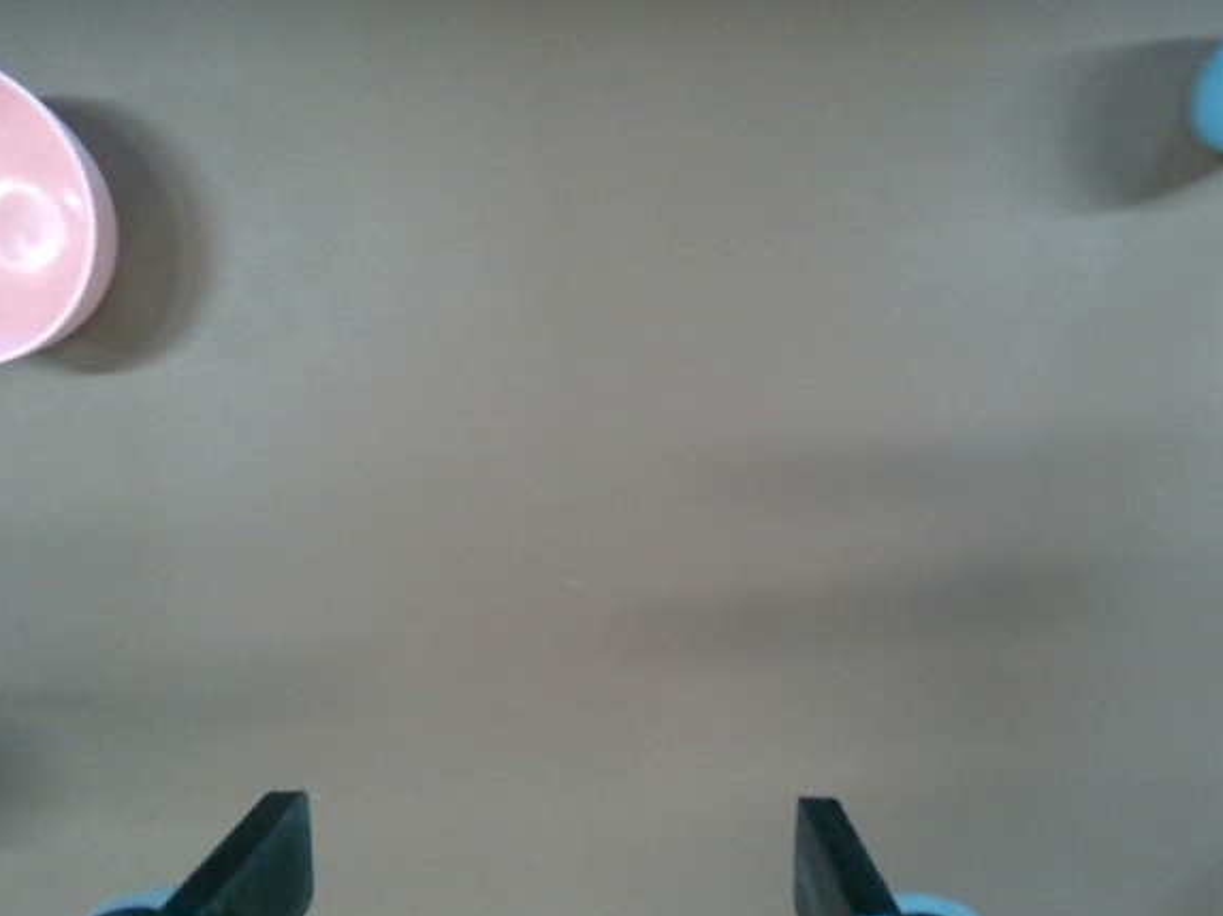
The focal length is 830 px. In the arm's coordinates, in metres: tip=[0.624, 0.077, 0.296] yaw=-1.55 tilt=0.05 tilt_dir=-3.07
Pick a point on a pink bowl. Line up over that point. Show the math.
Pink bowl: pixel (20, 203)
Spot straight below the gripper: (589, 535)
Offset right in the image ≈ -0.280 m
Offset up in the image ≈ 0.176 m
Image right, in the arm's axes = (cos(yaw), sin(yaw)) = (cos(-1.55), sin(-1.55)) = (0.021, -1.000)
Image up, in the arm's axes = (-sin(yaw), cos(yaw)) = (1.000, 0.021)
Move = offset right * image right + offset up * image up = -0.280 * (0.021, -1.000) + 0.176 * (1.000, 0.021) = (0.170, 0.284) m
Target = tip + move = (0.624, 0.077) + (0.170, 0.284) = (0.794, 0.361) m
Length of the move = sqrt(0.170^2 + 0.284^2) = 0.331 m
Lined up already (within 0.02 m)? 0.331 >= 0.02, so no
